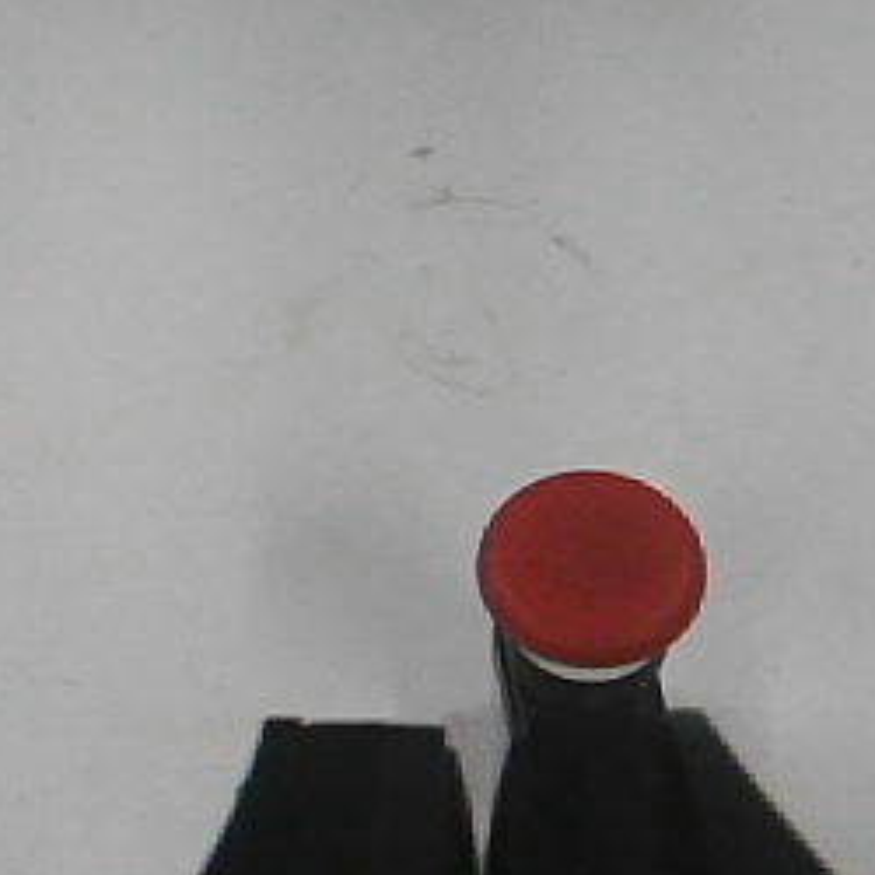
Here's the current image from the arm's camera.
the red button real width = 3.7 centimeters
